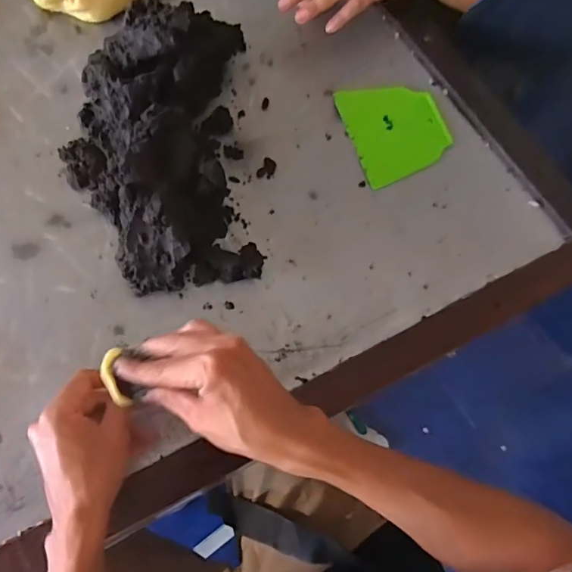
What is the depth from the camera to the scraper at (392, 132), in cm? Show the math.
Opposite edges: (341, 90), (382, 188)
Actual size across the line of sight ≈ 11.9 cm
Size in pixels = sqrt((382 - 341)^2 + (188 - 90)^2) = 106 px
Focal length ≈ 480 px
Distance = focal length * actual size / size in pixels = 480 * 11.9 / 106 = 53.9 cm
